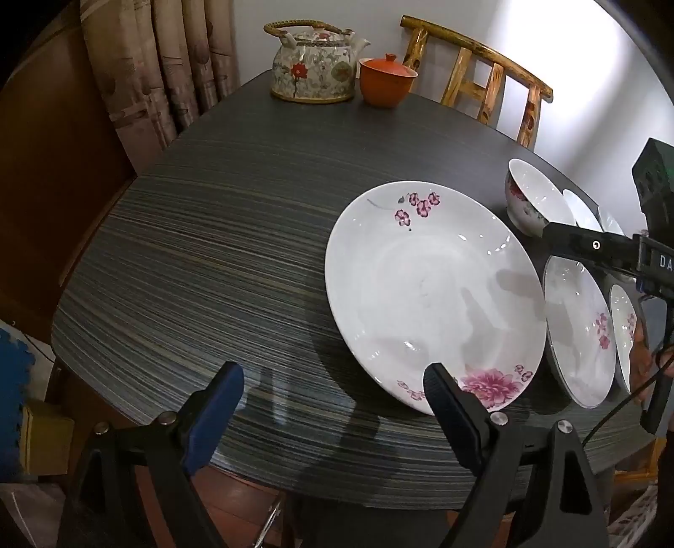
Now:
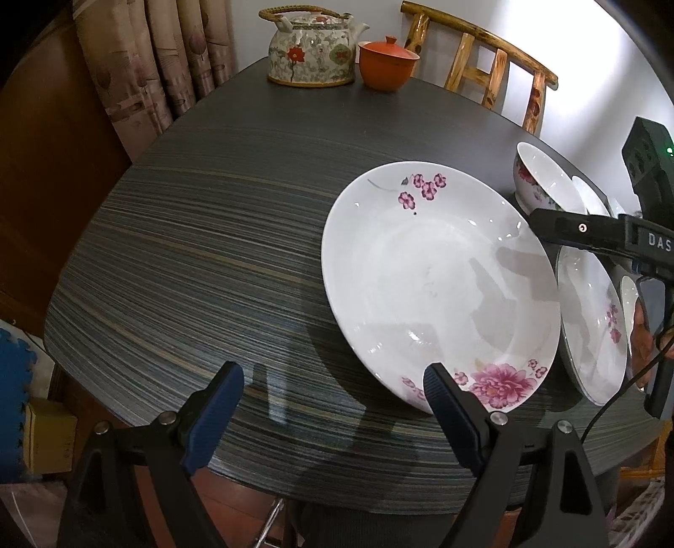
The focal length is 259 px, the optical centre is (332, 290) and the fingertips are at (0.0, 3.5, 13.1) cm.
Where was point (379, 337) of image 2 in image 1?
[377, 344]
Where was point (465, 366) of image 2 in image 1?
[456, 370]
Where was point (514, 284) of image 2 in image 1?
[503, 295]
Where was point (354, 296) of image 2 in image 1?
[354, 307]
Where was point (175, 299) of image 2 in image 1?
[182, 306]
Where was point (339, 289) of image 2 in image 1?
[340, 301]
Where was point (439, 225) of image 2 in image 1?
[432, 240]
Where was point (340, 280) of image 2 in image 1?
[342, 291]
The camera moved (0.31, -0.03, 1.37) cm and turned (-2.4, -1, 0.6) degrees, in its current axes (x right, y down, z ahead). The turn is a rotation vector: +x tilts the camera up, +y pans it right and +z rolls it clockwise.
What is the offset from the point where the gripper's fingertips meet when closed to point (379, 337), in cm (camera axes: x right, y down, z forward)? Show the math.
Same point in image 1: (377, 344)
Lens distortion: small
Corrected for the turn = (377, 344) rotated by (2.4, 1, -0.6) degrees = (382, 332)
Parallax in y = 332 - 337 = -5 px, too small to triangulate
Depth ≈ 14.1 cm
Right of the camera = (x - centre x) · depth / focal length = (379 - 332) · 14.1 / 259 = 2.6 cm
Down from the camera = (y - centre y) · depth / focal length = (337 - 290) · 14.1 / 259 = 2.6 cm
From the fingertips = (right, down, depth) - fingertips = (2.6, 2.6, 14.1) - (0.0, 3.5, 13.1) = (2.6, -0.9, 1.0) cm
Between the fingers? maybe
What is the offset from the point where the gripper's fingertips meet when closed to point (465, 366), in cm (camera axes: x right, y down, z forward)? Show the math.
Same point in image 1: (456, 370)
Lens distortion: too large to triangulate
Depth ≈ 14.5 cm
Right of the camera ≈ 8.5 cm
Down from the camera ≈ 4.8 cm
From the fingertips = (right, down, depth) - fingertips = (8.5, 4.8, 14.5) - (0.0, 3.5, 13.1) = (8.5, 1.3, 1.4) cm
Between the fingers? no
